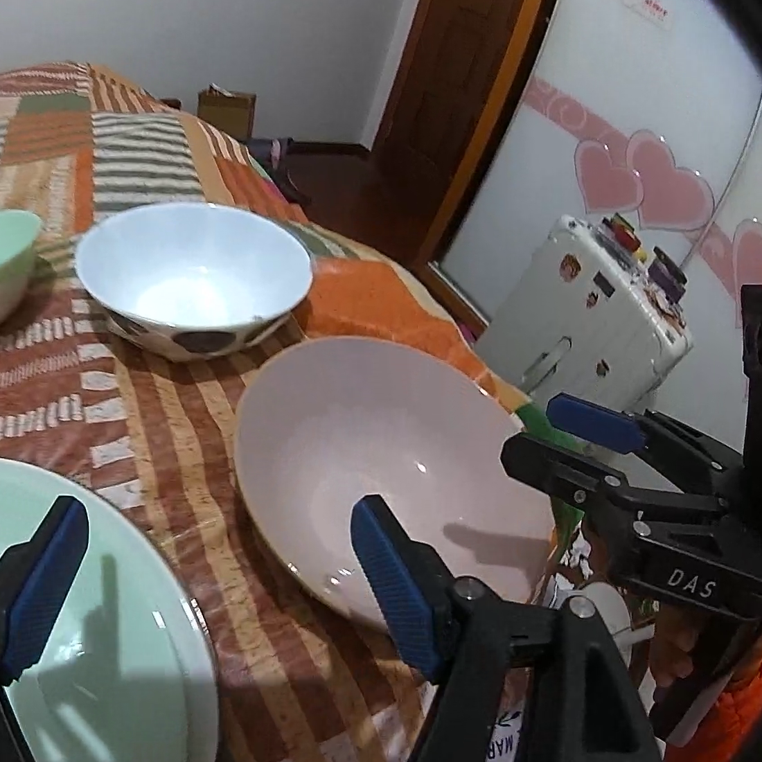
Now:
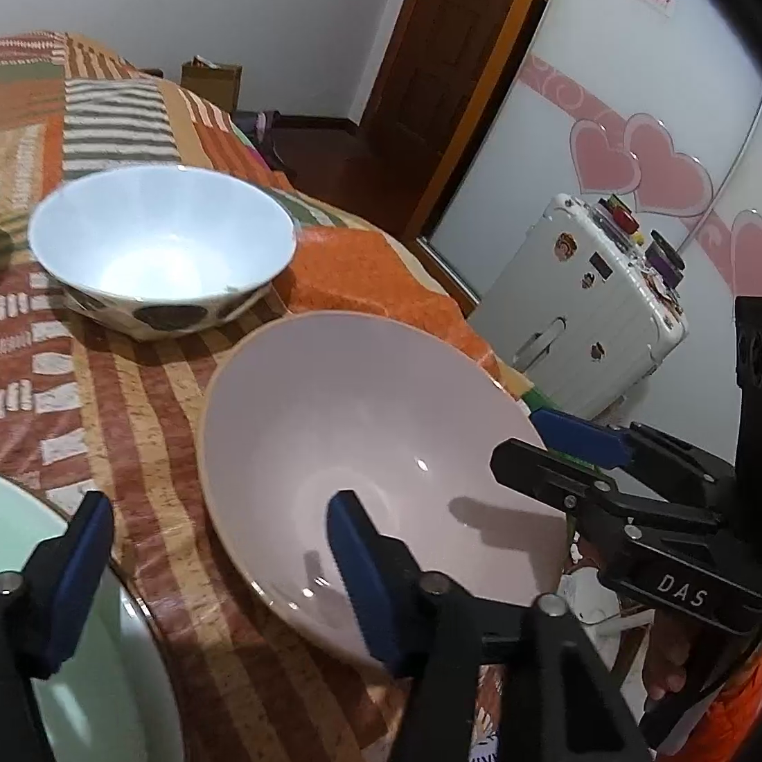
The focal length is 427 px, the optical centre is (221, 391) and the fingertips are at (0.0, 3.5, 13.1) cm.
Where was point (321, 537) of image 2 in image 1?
[346, 537]
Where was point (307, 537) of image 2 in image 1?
[328, 535]
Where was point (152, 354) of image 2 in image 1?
[186, 374]
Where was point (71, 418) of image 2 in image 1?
[118, 427]
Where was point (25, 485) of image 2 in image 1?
[78, 485]
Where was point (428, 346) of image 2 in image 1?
[431, 367]
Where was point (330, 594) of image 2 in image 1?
[356, 584]
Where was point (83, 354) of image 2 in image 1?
[125, 373]
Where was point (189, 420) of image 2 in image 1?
[221, 430]
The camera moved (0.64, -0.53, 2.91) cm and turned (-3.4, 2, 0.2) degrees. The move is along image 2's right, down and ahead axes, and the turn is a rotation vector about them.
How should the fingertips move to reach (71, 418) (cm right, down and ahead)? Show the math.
Match in image 1: (118, 427)
Lens distortion: too large to triangulate
Depth ≈ 17.4 cm
Right of the camera ≈ -6.4 cm
Down from the camera ≈ 1.1 cm
Offset = (right, down, depth) - fingertips = (-6.4, 1.1, 17.4) - (0.0, 3.5, 13.1) = (-6.4, -2.4, 4.3) cm
Between the fingers? no
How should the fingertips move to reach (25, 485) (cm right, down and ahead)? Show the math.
Match in image 1: (78, 485)
Lens distortion: too large to triangulate
Depth ≈ 15.3 cm
Right of the camera ≈ -7.7 cm
Down from the camera ≈ 3.7 cm
Offset = (right, down, depth) - fingertips = (-7.7, 3.7, 15.3) - (0.0, 3.5, 13.1) = (-7.7, 0.2, 2.2) cm
Between the fingers? no
